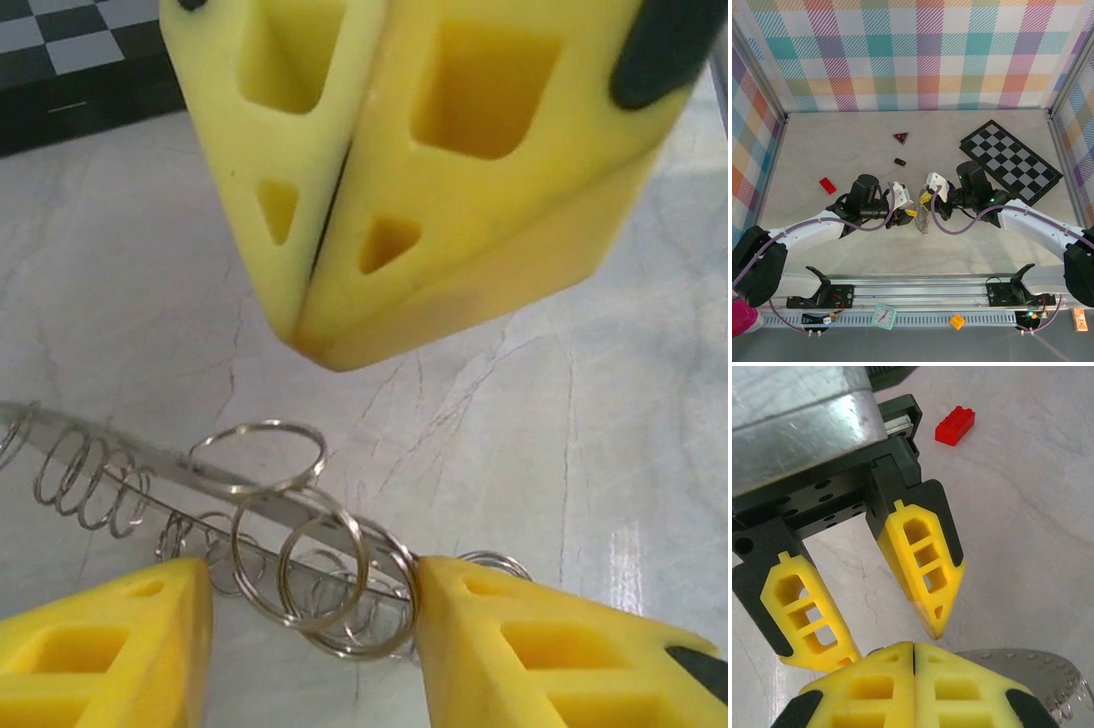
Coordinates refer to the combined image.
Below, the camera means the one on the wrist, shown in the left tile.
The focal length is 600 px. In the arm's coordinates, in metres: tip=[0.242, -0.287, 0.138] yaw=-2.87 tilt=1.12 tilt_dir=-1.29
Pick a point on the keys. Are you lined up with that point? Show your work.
Keys: pixel (82, 483)
Spot straight below the gripper: (323, 710)
Gap right in the picture: about -0.093 m
Gap up in the picture: about 0.079 m
Picture right, in the arm's axes = (cos(yaw), sin(yaw)) = (cos(-2.87), sin(-2.87)) = (-0.963, -0.268)
Picture up, in the arm's axes = (-sin(yaw), cos(yaw)) = (0.268, -0.963)
Move = gap right * picture right + gap up * picture up = -0.093 * (-0.963, -0.268) + 0.079 * (0.268, -0.963) = (0.111, -0.051) m
New position = tip + move = (0.242, -0.287) + (0.111, -0.051) = (0.353, -0.338) m
Distance to move = sqrt(0.111^2 + (-0.051)^2) = 0.122 m
Lined up (within 0.02 m)? 0.122 >= 0.02, so no
